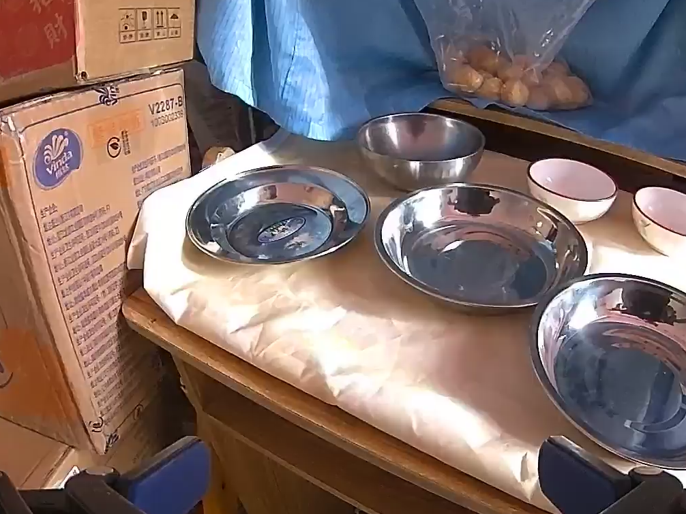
Question: would the wider outer plate at pixel x=271, y=213 be more than 8 cm across
True or false?
Answer: True

Question: How far are the blue cloth at pixel x=309, y=23 and the steel bowl at pixel x=639, y=364 from each other? Reply in plain English.
Answer: The blue cloth at pixel x=309, y=23 and the steel bowl at pixel x=639, y=364 sit about 41.8 cm from each other.

